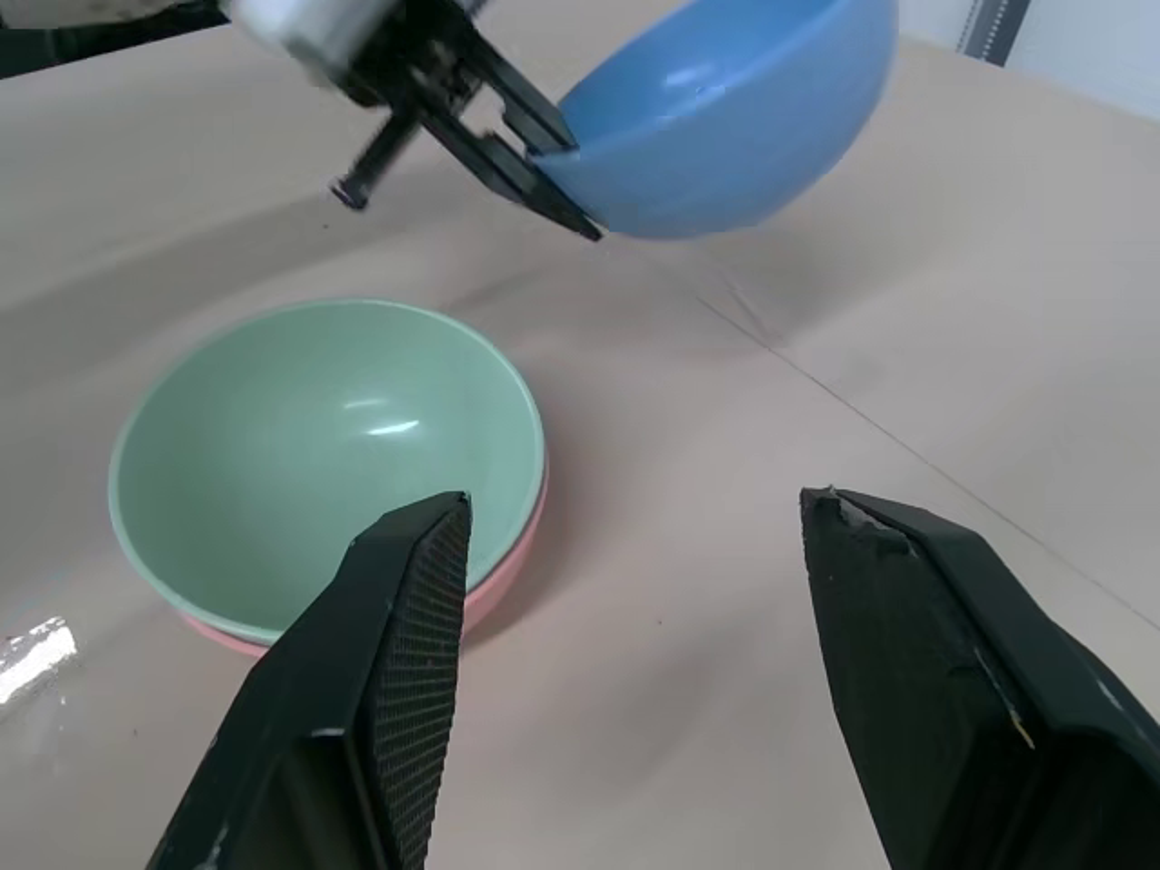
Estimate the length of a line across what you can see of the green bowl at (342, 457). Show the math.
Physical span ~ 13.0 cm
Endpoints: (113, 520), (535, 406)
Apparent span = sqrt((535 - 113)**2 + (520 - 406)**2) = 437 px
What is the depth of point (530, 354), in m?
0.358
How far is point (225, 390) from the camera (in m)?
0.253
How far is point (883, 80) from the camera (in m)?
0.231
